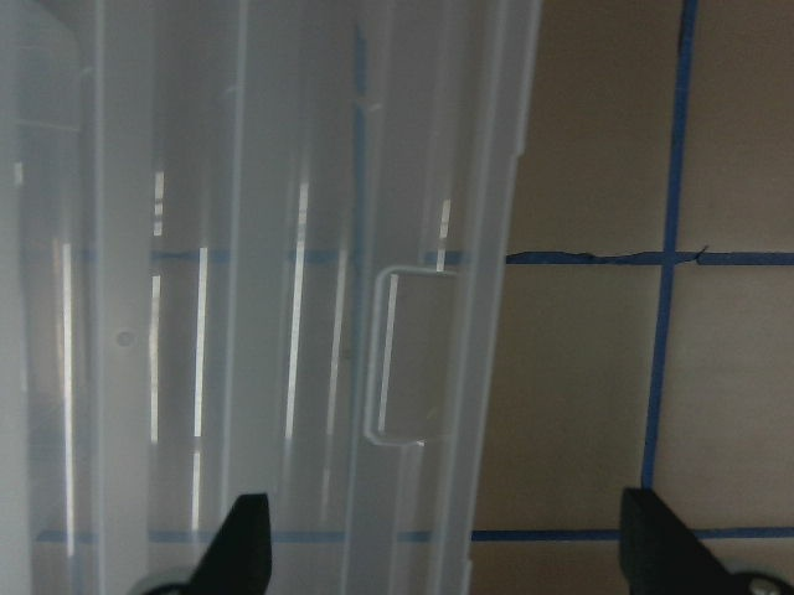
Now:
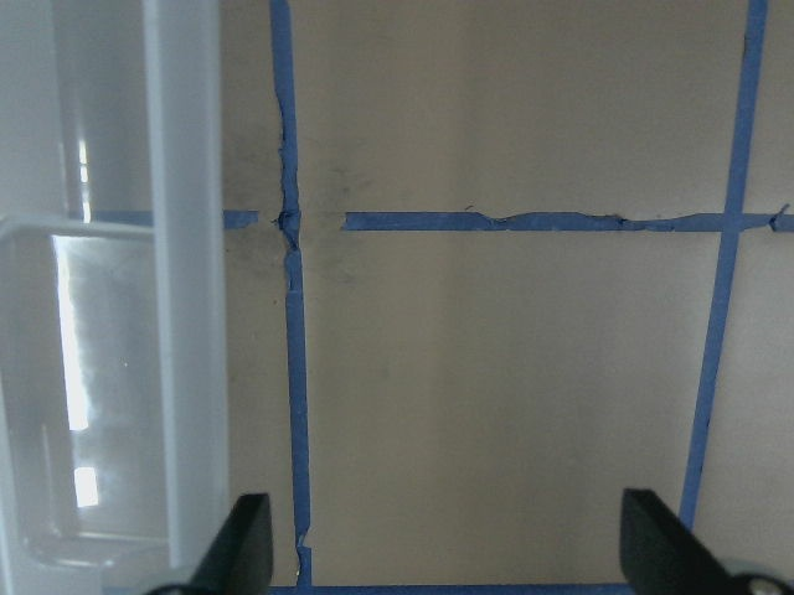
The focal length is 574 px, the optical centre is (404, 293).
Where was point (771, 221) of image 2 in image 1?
[696, 257]
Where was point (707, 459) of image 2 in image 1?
[660, 430]
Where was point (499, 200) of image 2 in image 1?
[507, 242]
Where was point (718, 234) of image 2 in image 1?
[660, 267]
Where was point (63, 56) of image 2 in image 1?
[215, 144]
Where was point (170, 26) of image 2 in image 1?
[288, 126]
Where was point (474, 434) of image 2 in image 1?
[489, 410]
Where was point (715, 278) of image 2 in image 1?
[659, 297]
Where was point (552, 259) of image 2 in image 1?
[544, 283]
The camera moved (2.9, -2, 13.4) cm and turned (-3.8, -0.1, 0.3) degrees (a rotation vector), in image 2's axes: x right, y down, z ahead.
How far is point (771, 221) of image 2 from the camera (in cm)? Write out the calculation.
In image 1: (696, 257)
Lens distortion: small
Without the rotation = (696, 257) rotated by (3.8, 0.1, -0.3) degrees = (699, 217)
Shift in x = 699 - 771 = -72 px
Pixels from centre = 699 - 404 = 295 px
Depth = (focal length * move right - pixels from centre * move ahead) / shift = (574 * 2.9 - 295 * 13.4) / (-72) = (1664.6 - 3953) / (-72) = -2288.4 / (-72) = 31.8 cm
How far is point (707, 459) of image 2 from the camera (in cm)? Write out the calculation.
In image 1: (660, 430)
Lens distortion: small
Without the rotation = (660, 430) rotated by (3.8, 0.1, -0.3) degrees = (658, 389)
Shift in y = 389 - 459 = -70 px
Pixels from centre = 389 - 293 = 96 px
Depth = (focal length * move down - pixels from centre * move ahead) / shift = (574 * (-2) - 96 * 13.4) / (-70) = (-1148 - 1286.4) / (-70) = -2434.4 / (-70) = 34.8 cm
